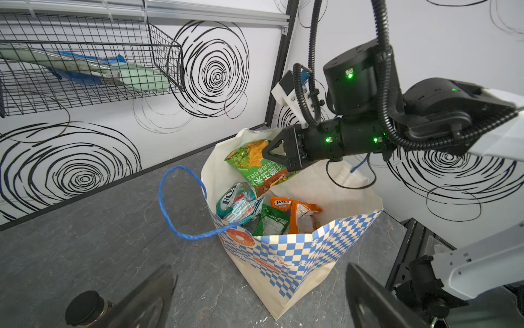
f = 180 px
Left or right of the claw is the small dark-lidded jar at 85,308? Return JSON.
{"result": "left"}
Which direction and how far sideways to align the fingertips with the green snack packet at 249,160? [millimeters] Return JSON. Positive means right.
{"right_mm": -18}
Estimate the straight-line distance from the gripper tips to the paper bag at 286,255. [millimeters] Return JSON.
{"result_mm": 165}
Please estimate the fingertips' distance from the orange packet at 300,212. [millimeters] Return JSON.
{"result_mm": 360}
Is the small dark-lidded jar at 85,308 higher or lower than the gripper's aim point in the wrist camera, and by what distance? [millimeters] Return JSON. Use signs: + is up.
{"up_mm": -220}
